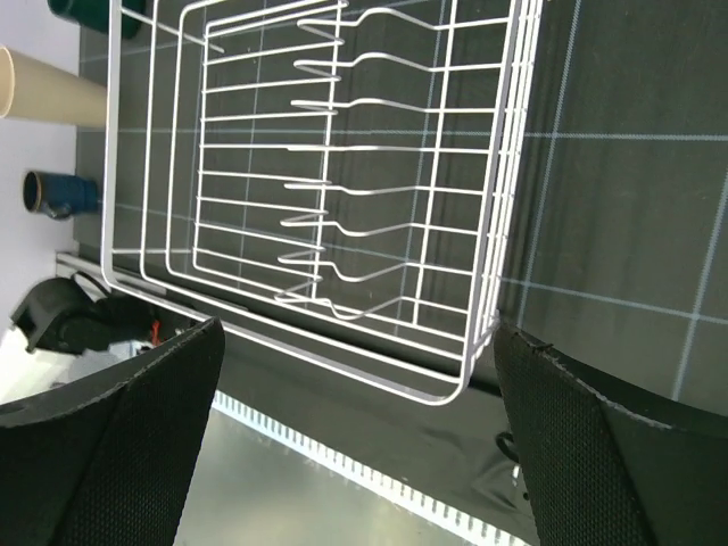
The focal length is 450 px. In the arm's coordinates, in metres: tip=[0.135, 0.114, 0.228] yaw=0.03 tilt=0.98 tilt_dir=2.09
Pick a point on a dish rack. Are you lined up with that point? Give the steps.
Dish rack: at (304, 201)
Where the gripper would land if lowered vertically: (530, 286)
Offset right in the picture ≈ -0.223 m
Offset up in the picture ≈ 0.074 m
Picture right, in the arm's axes = (cos(yaw), sin(yaw)) = (cos(0.03), sin(0.03)) = (1.000, 0.030)
Picture up, in the arm's axes = (-sin(yaw), cos(yaw)) = (-0.030, 1.000)
Move = offset right × picture right + offset up × picture up = -0.223 × (1.000, 0.030) + 0.074 × (-0.030, 1.000) = (-0.225, 0.067) m
Goal = tip + move = (0.135, 0.114) + (-0.225, 0.067) = (-0.090, 0.181) m
Length of the move = √((-0.225)² + 0.067²) = 0.235 m
Lined up (within 0.02 m)? 0.235 ≥ 0.02, so no
